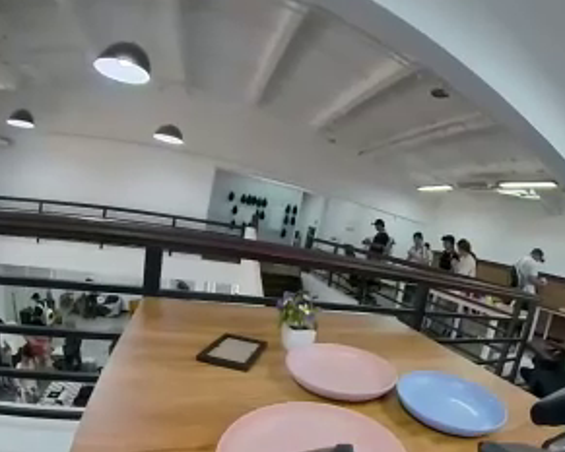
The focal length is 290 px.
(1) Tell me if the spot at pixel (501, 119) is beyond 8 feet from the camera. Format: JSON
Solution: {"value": false}
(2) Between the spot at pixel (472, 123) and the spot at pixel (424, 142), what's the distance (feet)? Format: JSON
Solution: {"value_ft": 4.4}
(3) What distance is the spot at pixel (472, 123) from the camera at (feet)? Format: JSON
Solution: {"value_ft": 12.5}
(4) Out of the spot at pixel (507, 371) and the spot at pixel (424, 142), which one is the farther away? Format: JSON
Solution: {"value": "spot at pixel (424, 142)"}
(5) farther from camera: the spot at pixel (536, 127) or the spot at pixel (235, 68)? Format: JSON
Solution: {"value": "spot at pixel (235, 68)"}
